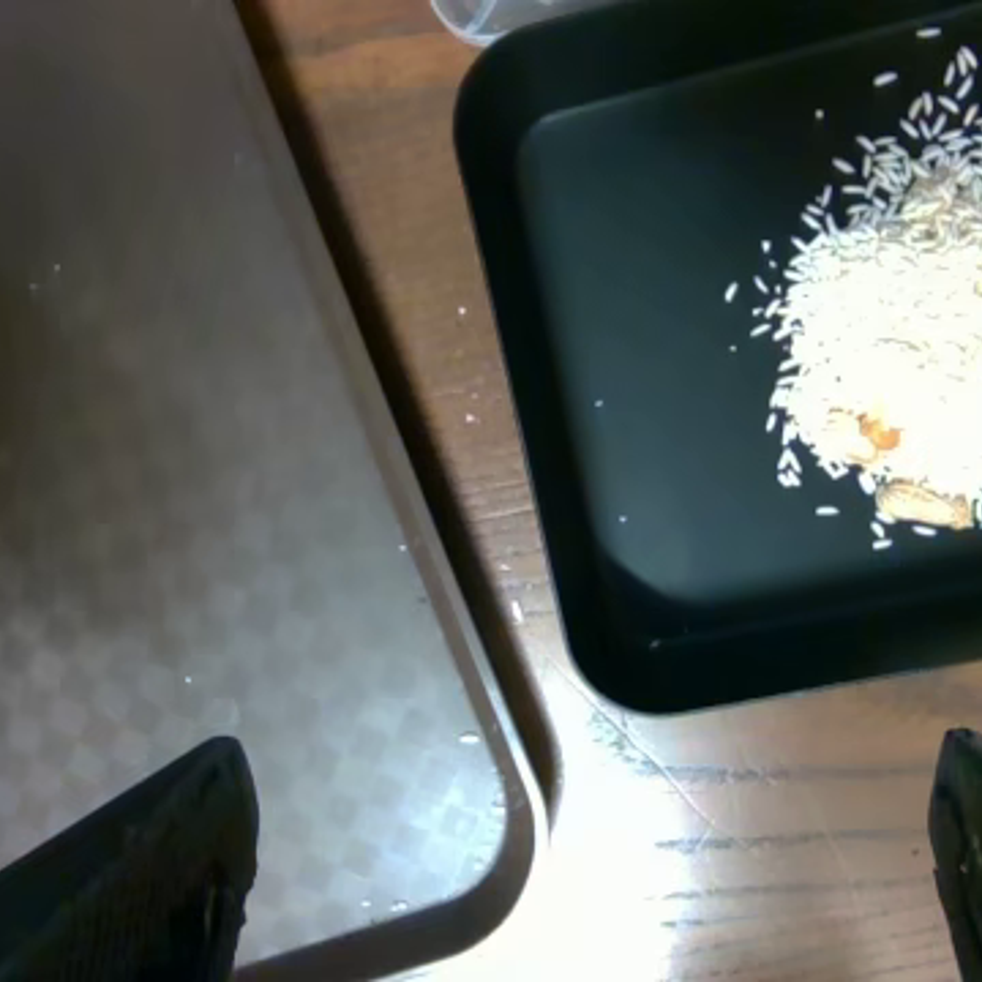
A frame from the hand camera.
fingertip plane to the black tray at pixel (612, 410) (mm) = 187
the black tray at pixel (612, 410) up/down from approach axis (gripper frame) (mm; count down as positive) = 21
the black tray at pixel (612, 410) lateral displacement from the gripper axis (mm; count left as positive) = -10
